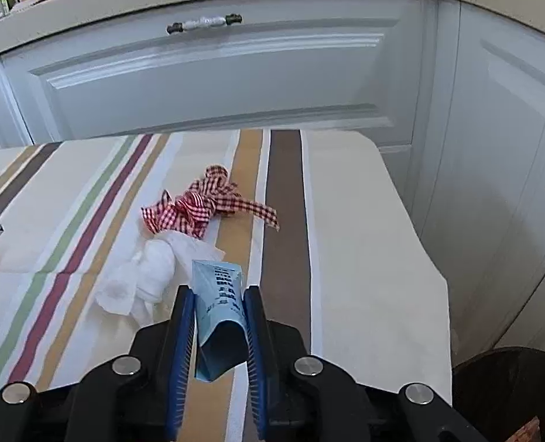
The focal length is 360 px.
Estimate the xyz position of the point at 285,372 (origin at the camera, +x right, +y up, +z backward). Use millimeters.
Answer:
(4, -36, -80)

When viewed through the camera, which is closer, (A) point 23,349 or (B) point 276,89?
(A) point 23,349

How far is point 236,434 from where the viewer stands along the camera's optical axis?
145mm

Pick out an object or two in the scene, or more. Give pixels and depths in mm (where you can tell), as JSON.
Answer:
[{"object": "tube", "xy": [220, 305], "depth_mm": 111}, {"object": "bin", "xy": [536, 422]}]

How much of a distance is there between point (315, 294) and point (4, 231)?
0.889 feet

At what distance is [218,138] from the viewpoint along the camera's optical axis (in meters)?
0.355

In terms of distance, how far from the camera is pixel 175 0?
0.463 metres

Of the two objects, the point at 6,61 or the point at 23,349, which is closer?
the point at 23,349

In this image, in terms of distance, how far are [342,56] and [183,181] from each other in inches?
16.68

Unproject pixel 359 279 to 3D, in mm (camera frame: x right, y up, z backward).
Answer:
(53, -35, -213)

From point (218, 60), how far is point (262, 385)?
0.572 meters

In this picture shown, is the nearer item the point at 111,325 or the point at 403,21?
the point at 111,325

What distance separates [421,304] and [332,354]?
0.063 m

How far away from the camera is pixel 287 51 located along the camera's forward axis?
0.558 m

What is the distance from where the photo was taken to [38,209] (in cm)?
28.3

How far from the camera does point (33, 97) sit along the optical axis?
53.6 centimetres

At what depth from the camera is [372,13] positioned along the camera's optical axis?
1.721 ft

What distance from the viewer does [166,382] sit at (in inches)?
2.89
